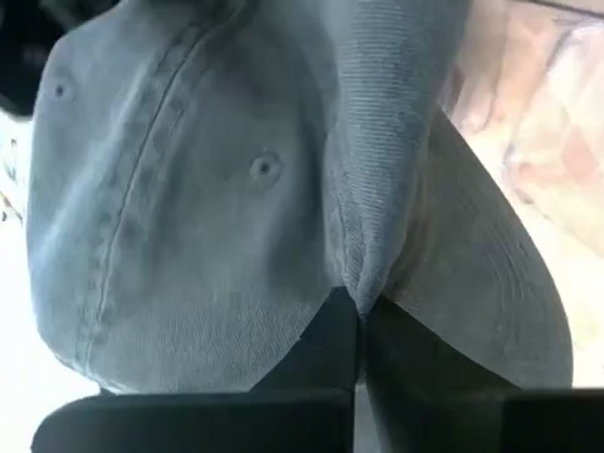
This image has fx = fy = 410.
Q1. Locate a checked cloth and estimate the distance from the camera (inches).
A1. This photo doesn't show any checked cloth.

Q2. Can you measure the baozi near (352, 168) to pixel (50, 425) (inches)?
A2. I can't answer that: there isn't a baozi in the photo.

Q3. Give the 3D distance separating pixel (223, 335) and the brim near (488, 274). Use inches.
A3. They're about 3.1 inches apart.

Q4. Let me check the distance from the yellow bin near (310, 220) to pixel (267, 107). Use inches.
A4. I don't see a yellow bin.

